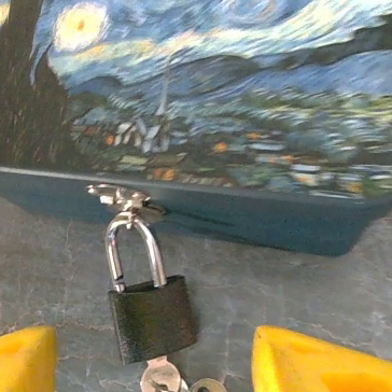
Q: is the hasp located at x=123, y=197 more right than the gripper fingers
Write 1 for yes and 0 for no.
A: 0
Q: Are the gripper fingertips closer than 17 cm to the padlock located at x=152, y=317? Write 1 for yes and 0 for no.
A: 1
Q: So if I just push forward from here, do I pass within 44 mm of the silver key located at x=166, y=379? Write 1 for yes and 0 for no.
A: 0
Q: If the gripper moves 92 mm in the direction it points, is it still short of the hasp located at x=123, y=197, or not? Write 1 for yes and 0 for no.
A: 0
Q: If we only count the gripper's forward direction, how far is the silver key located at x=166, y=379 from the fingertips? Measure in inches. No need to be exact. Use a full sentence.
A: For the fingertips to be even with the silver key located at x=166, y=379, the arm must advance 2 in.
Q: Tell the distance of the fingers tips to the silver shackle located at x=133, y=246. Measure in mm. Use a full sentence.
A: Distance from the claw tips to the silver shackle located at x=133, y=246 is estimated at 109 mm.
